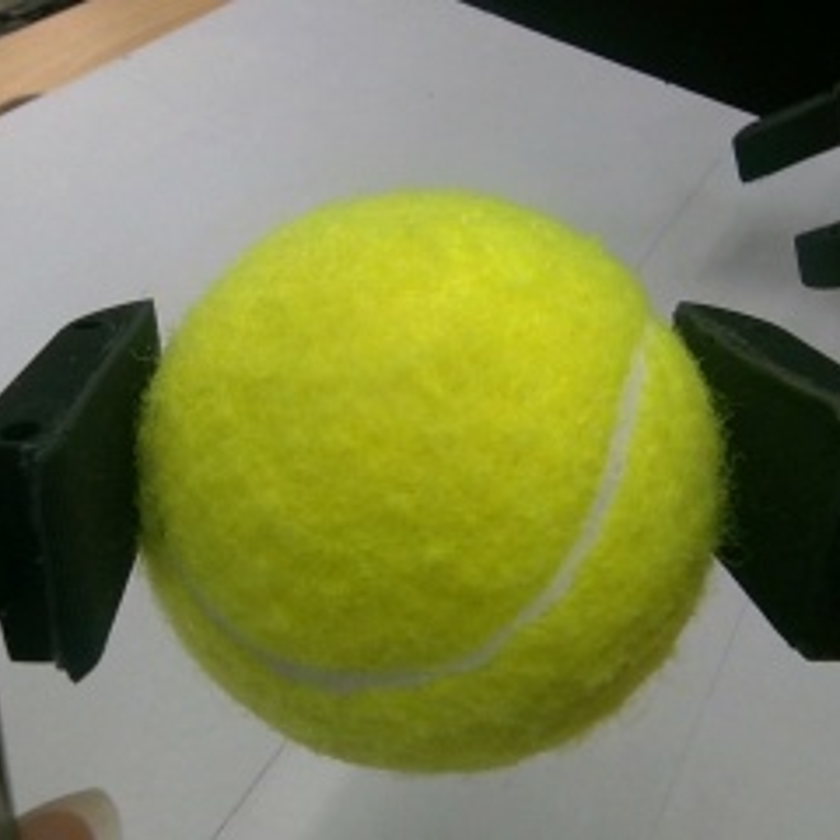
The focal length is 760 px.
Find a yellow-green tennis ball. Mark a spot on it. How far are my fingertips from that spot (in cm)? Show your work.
Where the fingertips would meet: pixel (397, 387), depth ≈ 10.8 cm
Yellow-green tennis ball: pixel (432, 495), depth ≈ 7.4 cm
Forward = object depth - fingertip depth = 7.4 - 10.8 = -3.4 cm
Right of the fingertips ≈ 0.2 cm
Down from the fingertips ≈ 1.2 cm
Straight-line distance = √(forward² + right² + down²) = √((-3.4)² + 0.2² + 1.2²) = 3.6 cm
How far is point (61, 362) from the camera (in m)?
0.090
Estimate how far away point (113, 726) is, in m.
0.204
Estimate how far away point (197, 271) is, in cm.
31.8
